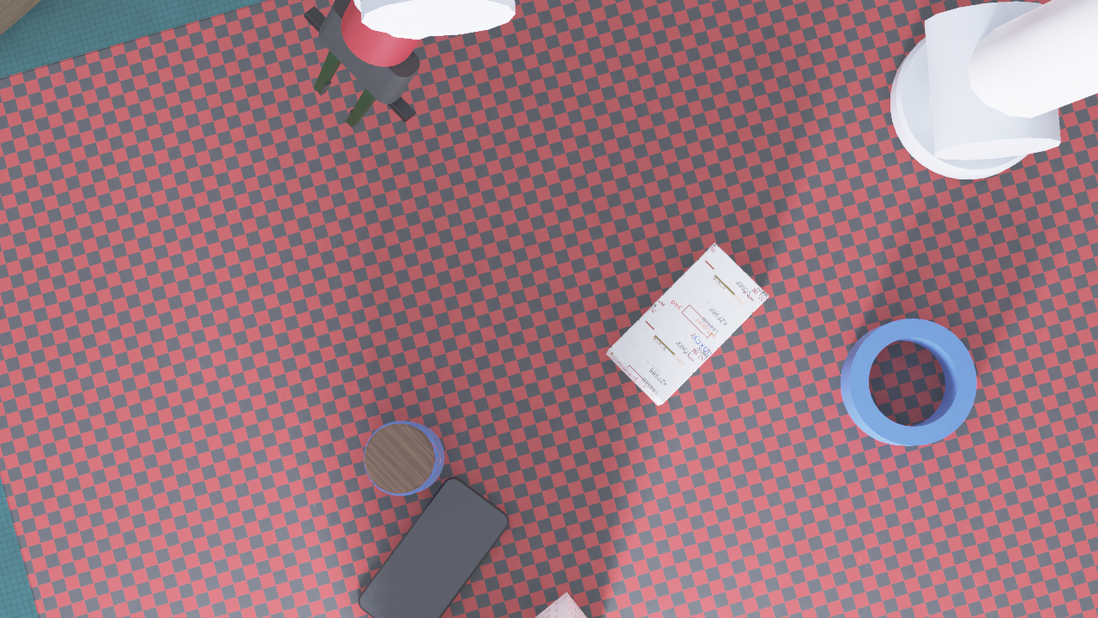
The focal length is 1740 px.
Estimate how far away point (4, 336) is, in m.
1.538
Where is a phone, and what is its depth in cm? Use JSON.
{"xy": [436, 554], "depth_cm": 151.4}
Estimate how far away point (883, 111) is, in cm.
155.1
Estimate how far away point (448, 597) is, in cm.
151.1
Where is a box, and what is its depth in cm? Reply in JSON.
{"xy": [687, 324], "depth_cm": 146.2}
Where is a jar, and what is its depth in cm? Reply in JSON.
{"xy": [403, 457], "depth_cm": 142.5}
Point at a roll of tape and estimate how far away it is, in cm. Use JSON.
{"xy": [951, 367], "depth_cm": 149.8}
